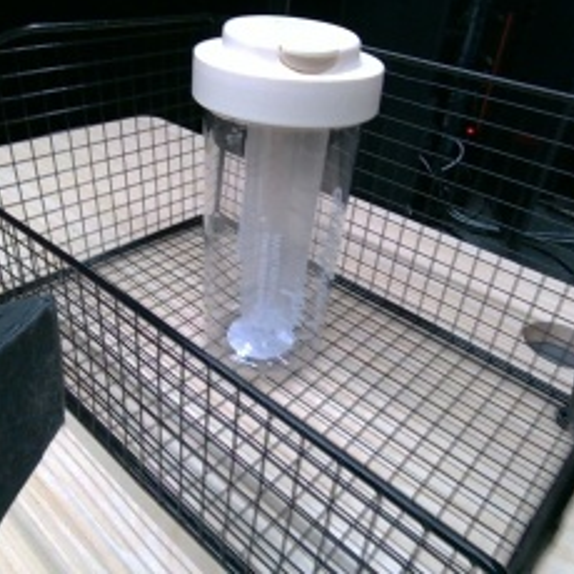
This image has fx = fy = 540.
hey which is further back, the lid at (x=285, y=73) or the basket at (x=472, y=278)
The basket is more distant.
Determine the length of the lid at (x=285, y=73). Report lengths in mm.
around 78 mm
